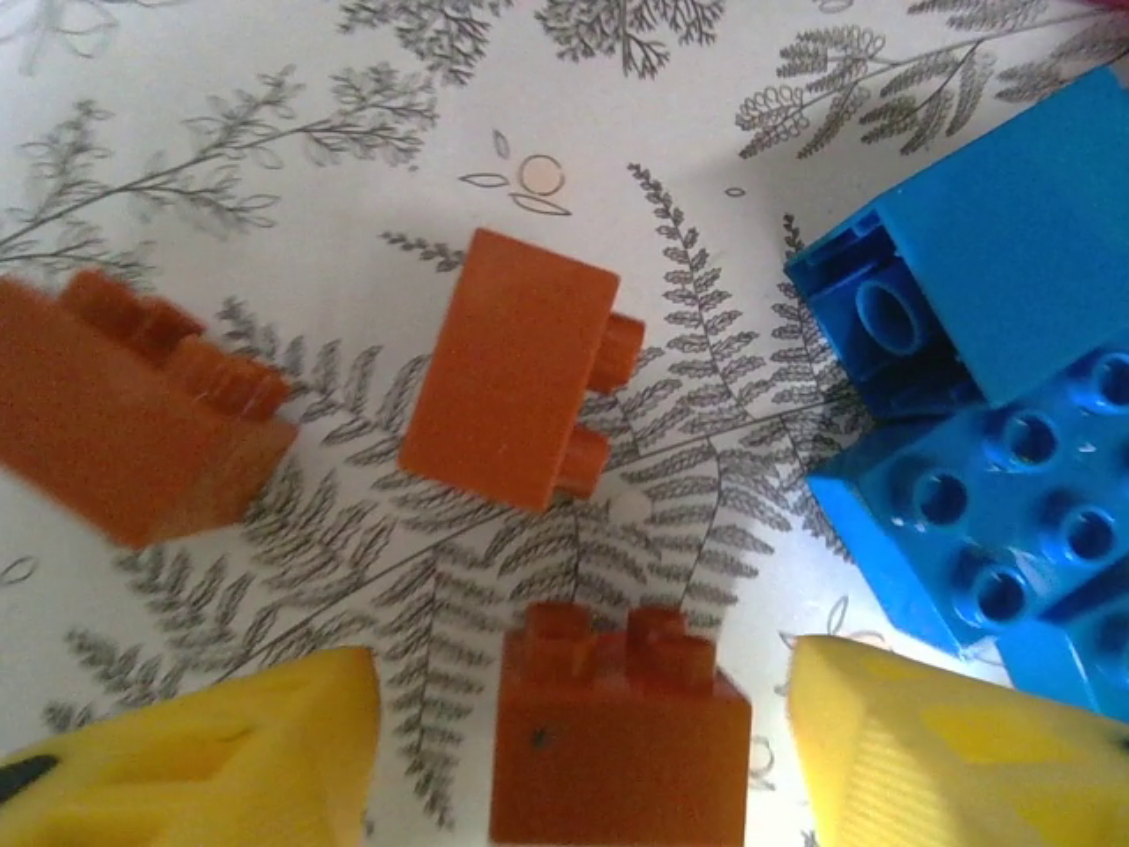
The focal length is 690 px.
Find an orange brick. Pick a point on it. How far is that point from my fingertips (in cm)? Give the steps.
Where the fingertips would meet: pixel (583, 676), depth: about 9.4 cm
Orange brick: pixel (618, 759), depth: about 8.2 cm
Forward = object depth - fingertip depth = 8.2 - 9.4 = -1.2 cm
Right of the fingertips: about 0.4 cm
Down from the fingertips: about 0.6 cm
Distance = sqrt(forward^2 + right^2 + down^2) = sqrt((-1.2)^2 + 0.4^2 + 0.6^2) = 1.4 cm
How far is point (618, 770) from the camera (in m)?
0.082
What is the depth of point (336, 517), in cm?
11.2
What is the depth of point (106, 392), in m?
0.080
